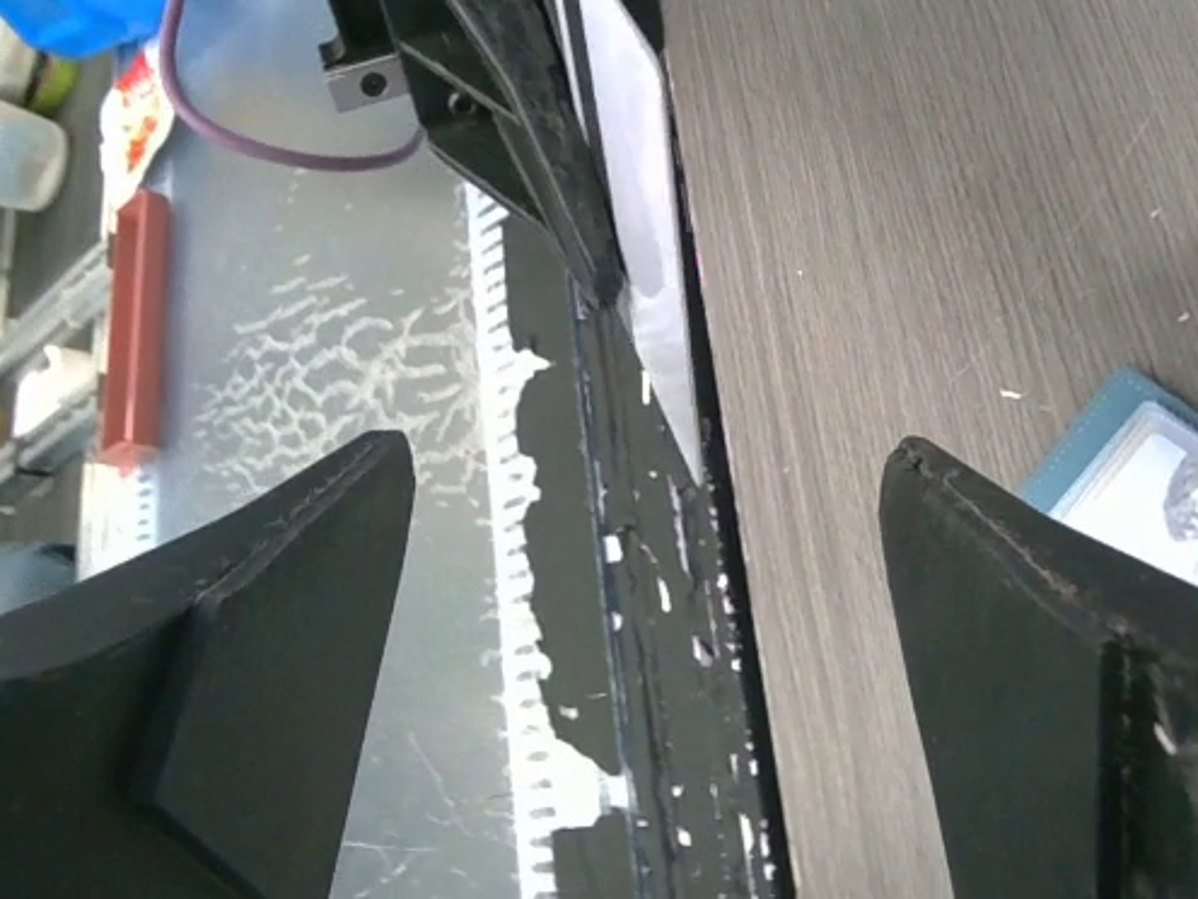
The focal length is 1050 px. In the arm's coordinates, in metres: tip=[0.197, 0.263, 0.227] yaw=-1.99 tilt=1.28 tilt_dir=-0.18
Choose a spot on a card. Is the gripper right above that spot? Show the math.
Card: pixel (626, 148)
Where the gripper would land: (1103, 569)
Error right in the image ≈ -0.007 m
Error up in the image ≈ 0.055 m
Image right, in the arm's axes = (cos(yaw), sin(yaw)) = (cos(-1.99), sin(-1.99)) = (-0.407, -0.913)
Image up, in the arm's axes = (-sin(yaw), cos(yaw)) = (0.913, -0.407)
Move = error right × image right + error up × image up = -0.007 × (-0.407, -0.913) + 0.055 × (0.913, -0.407) = (0.053, -0.016) m
New position = tip + move = (0.197, 0.263) + (0.053, -0.016) = (0.250, 0.247) m
Distance to move = √(0.053² + (-0.016)²) = 0.055 m
Lined up (within 0.02 m)? 0.055 ≥ 0.02, so no
